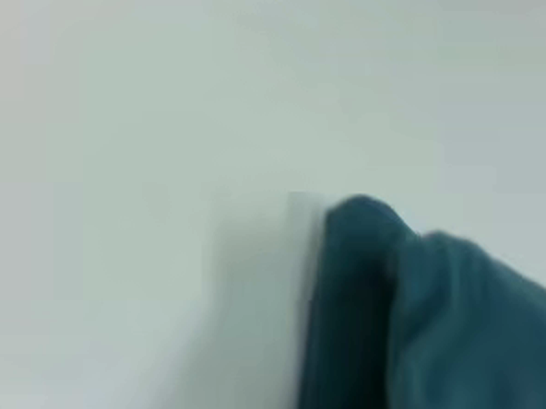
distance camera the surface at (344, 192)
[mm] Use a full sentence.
The estimated depth of the surface at (344, 192) from the camera is 359 mm.

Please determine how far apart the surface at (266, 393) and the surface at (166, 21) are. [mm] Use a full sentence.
Measured point to point, the surface at (266, 393) and the surface at (166, 21) are 142 mm apart.

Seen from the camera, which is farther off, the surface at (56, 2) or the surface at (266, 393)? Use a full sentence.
Comparing how far the surface at (56, 2) and the surface at (266, 393) are from the camera, the farther is the surface at (56, 2).

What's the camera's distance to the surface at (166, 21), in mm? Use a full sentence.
Measured from the camera, the surface at (166, 21) is 371 mm away.

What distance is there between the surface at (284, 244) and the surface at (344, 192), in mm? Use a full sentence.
The straight-line distance between the surface at (284, 244) and the surface at (344, 192) is 38 mm.

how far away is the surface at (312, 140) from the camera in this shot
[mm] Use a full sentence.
The z-distance from the camera to the surface at (312, 140) is 369 mm.

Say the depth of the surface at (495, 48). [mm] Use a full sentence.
The estimated depth of the surface at (495, 48) from the camera is 474 mm.

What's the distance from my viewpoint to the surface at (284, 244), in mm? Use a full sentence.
From the lens, the surface at (284, 244) is about 329 mm away.

